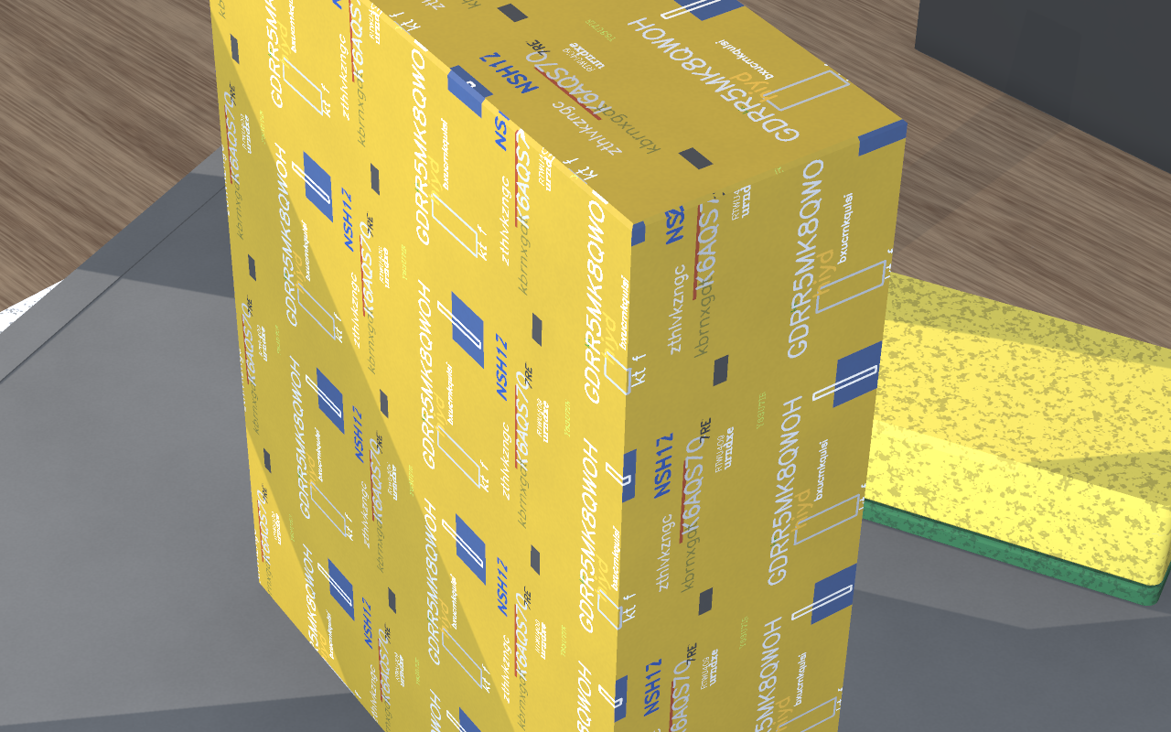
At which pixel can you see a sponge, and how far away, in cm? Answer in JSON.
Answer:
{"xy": [1024, 439], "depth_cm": 63.4}

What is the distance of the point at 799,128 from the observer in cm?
44.0

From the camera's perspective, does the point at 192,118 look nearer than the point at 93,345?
No

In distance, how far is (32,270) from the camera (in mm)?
2788

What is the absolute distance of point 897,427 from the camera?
638mm

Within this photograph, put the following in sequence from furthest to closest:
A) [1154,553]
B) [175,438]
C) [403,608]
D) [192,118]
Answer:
[192,118] → [175,438] → [1154,553] → [403,608]

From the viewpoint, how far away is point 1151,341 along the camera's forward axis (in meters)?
2.725

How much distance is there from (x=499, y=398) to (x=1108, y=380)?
22.7 centimetres

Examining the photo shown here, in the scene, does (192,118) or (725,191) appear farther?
(192,118)

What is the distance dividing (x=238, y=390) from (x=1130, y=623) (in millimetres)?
243

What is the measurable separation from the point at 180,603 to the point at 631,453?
0.216m

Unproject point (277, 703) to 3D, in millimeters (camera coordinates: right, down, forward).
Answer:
(-72, 79, 605)

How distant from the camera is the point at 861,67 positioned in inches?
123.58

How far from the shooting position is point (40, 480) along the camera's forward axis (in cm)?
66.5

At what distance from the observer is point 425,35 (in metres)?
0.461

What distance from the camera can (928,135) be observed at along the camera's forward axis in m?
3.024

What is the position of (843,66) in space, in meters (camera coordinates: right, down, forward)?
(0.315, -0.366, 3.140)

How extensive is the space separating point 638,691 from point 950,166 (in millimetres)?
2537
